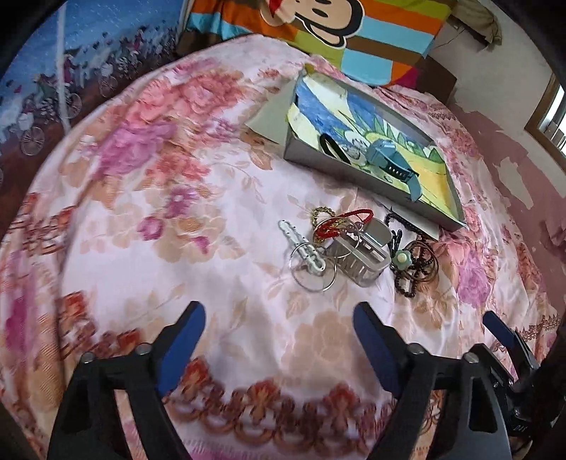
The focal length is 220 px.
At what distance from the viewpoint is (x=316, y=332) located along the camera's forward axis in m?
0.15

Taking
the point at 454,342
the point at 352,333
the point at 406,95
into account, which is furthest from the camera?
the point at 406,95

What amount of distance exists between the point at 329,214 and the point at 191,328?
0.586ft

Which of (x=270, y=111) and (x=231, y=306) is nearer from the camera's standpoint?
(x=231, y=306)

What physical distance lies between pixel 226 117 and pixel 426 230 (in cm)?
34.3

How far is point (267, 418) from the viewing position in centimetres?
10.1

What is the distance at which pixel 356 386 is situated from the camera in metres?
0.11

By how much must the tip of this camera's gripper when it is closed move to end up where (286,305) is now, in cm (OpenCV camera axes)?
(0.5, 1.0, 3.3)

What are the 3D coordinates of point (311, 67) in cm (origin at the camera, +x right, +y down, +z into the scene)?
(5.9, -33.2, 29.9)

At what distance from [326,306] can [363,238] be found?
3.04 inches

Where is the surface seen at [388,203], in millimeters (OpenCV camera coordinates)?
(153, -61, 275)

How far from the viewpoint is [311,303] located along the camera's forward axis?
6.73 inches

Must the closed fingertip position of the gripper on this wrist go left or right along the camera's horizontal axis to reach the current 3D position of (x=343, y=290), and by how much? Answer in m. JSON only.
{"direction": "right", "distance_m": 0.055}

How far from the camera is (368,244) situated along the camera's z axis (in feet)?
0.65

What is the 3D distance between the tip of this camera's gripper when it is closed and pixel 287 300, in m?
0.04

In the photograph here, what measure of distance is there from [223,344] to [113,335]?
0.08 m

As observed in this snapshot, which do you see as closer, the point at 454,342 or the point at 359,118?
the point at 454,342

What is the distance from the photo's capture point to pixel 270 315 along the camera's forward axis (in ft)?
0.50

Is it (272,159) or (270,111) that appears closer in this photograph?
(272,159)

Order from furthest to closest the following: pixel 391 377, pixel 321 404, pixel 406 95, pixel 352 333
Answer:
1. pixel 406 95
2. pixel 352 333
3. pixel 321 404
4. pixel 391 377

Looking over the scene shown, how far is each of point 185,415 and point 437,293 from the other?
283 millimetres

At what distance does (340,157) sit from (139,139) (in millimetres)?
259

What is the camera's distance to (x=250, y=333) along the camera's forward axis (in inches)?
5.67

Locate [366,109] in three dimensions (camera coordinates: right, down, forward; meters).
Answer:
(0.177, -0.277, 0.352)

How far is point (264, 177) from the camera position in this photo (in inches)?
8.47

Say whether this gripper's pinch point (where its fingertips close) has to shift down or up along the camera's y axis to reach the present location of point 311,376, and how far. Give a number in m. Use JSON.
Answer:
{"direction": "down", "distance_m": 0.047}

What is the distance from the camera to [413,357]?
0.06 m
